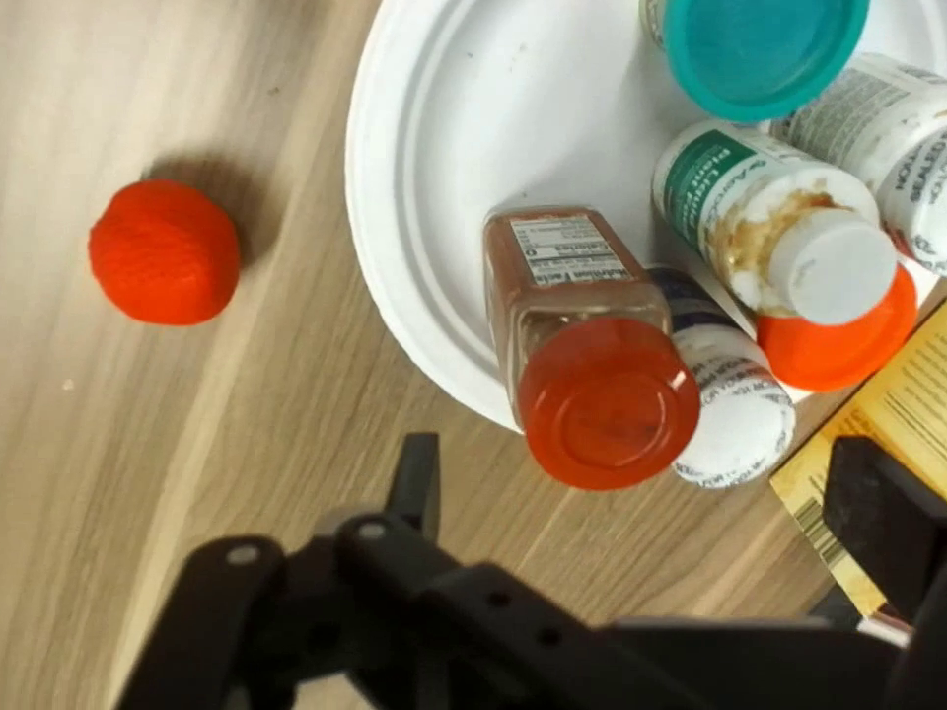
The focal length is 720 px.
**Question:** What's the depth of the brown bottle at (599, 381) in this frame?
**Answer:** Somewhere near 17 centimeters.

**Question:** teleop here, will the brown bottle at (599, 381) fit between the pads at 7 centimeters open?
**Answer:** yes

